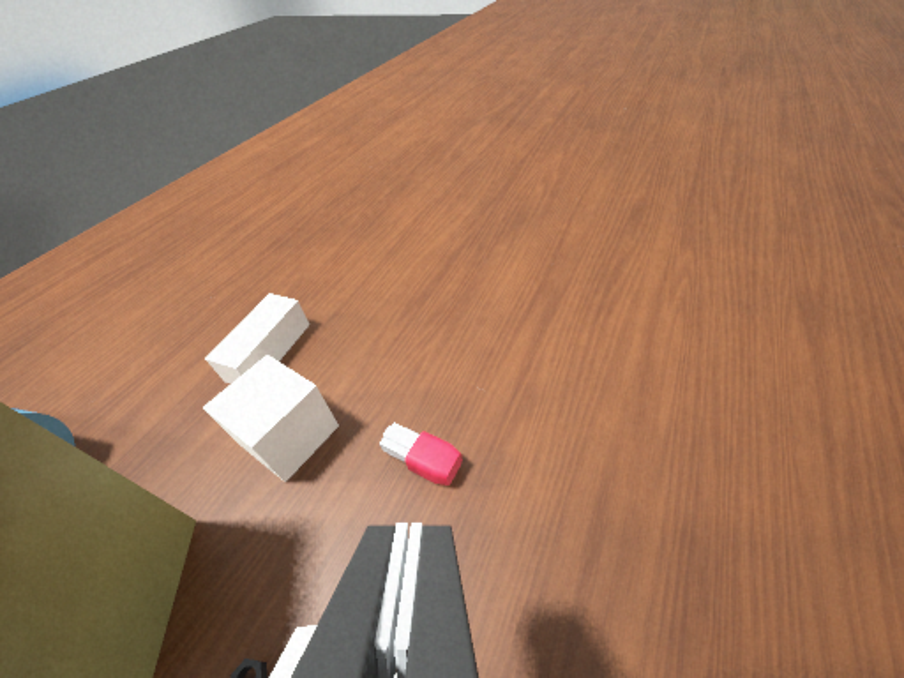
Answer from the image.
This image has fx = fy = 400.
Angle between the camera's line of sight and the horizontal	48°
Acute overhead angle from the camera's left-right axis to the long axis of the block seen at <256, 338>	69°
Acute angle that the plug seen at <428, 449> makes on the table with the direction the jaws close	29°
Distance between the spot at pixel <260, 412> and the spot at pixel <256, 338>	6.3 cm
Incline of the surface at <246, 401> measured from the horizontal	0°
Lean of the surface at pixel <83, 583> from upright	0°
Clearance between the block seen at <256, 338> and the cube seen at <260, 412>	2.1 cm
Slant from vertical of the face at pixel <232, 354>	90°
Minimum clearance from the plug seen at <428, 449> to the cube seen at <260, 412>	2.8 cm
